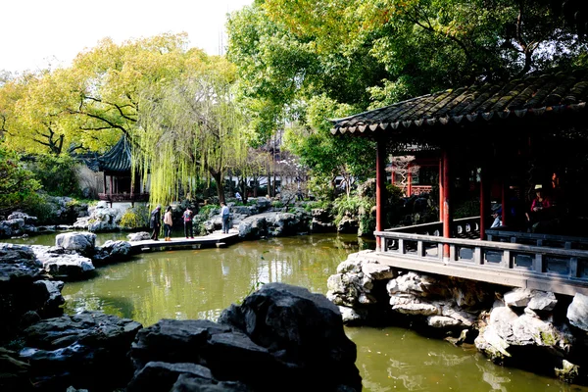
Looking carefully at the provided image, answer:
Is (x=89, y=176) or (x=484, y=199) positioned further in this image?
(x=89, y=176)

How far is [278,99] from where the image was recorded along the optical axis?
13938 millimetres

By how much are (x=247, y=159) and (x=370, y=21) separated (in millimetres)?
15759

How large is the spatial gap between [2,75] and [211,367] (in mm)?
36612

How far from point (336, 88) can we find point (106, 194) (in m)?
14.5

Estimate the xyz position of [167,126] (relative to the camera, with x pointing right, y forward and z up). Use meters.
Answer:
(-5.52, 18.20, 3.00)

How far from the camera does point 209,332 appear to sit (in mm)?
3080

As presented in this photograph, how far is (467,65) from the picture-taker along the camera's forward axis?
1080cm

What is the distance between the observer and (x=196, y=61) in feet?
71.6

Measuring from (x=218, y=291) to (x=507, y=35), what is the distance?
9917mm

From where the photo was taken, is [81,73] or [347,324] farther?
[81,73]

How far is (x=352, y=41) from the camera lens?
1168 cm

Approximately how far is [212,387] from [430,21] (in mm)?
11026

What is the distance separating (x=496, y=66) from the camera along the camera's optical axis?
10836 millimetres

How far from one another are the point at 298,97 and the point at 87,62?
600 inches

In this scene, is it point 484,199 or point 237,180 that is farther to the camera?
point 237,180

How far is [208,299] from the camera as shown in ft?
28.8

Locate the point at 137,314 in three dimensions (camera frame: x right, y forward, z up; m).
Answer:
(-2.99, 8.00, -2.26)

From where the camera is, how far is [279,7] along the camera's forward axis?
8.98 meters

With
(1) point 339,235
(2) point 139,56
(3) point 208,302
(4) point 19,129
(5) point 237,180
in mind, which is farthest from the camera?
(5) point 237,180

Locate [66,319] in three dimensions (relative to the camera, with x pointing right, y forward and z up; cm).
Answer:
(-330, 606, -179)

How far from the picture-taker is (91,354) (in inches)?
207

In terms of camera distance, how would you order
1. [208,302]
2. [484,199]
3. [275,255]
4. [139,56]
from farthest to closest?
[139,56] → [275,255] → [208,302] → [484,199]
